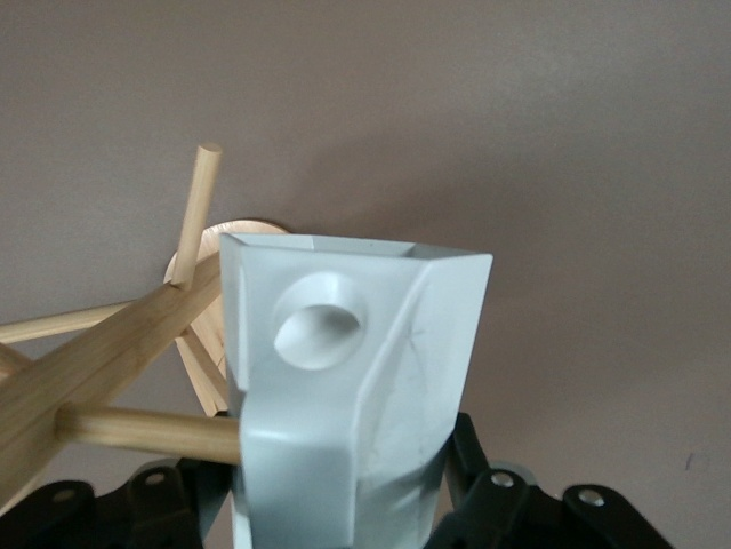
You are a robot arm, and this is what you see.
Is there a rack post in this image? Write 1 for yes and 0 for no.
1
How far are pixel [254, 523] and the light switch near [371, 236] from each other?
can't see any light switch
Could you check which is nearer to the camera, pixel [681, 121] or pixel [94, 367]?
pixel [94, 367]
